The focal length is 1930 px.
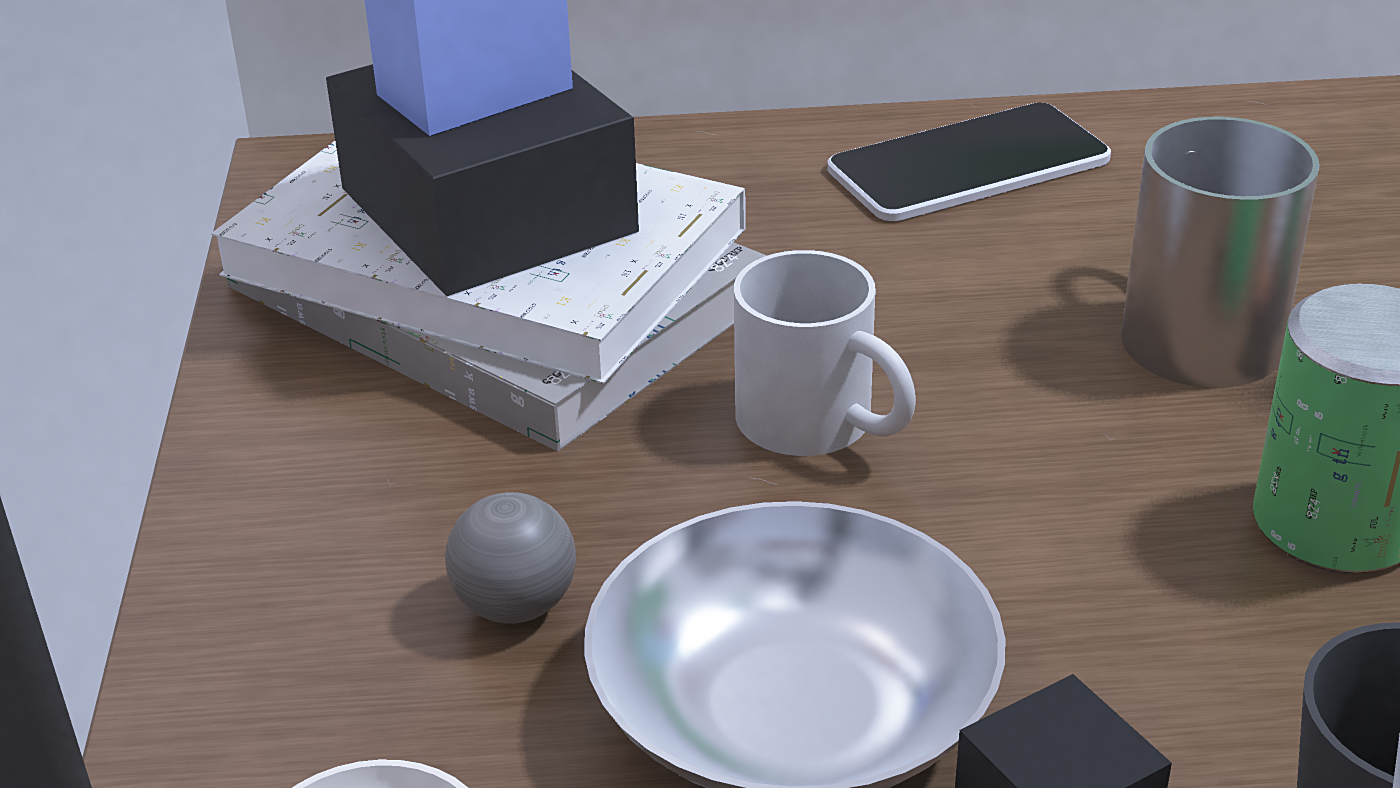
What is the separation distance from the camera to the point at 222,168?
3073 mm

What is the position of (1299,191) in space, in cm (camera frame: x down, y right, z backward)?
(-9.6, 28.4, -91.3)

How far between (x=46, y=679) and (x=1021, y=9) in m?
1.065

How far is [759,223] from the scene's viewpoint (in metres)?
1.109

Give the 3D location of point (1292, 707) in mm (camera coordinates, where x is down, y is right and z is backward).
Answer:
(128, 243, -789)

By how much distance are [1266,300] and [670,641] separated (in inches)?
13.85

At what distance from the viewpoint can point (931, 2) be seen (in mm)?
1294

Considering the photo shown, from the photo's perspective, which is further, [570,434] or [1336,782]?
[570,434]

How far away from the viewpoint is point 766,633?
82.5cm

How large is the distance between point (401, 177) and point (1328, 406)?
0.449 meters

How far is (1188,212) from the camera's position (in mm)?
920

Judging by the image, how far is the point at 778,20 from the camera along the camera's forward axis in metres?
1.293

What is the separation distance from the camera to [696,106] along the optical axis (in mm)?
1326

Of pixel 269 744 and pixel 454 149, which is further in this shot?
pixel 454 149

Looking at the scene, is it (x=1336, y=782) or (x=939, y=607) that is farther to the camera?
(x=939, y=607)

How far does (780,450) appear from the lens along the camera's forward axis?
3.059ft

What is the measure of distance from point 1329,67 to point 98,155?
2.271 meters
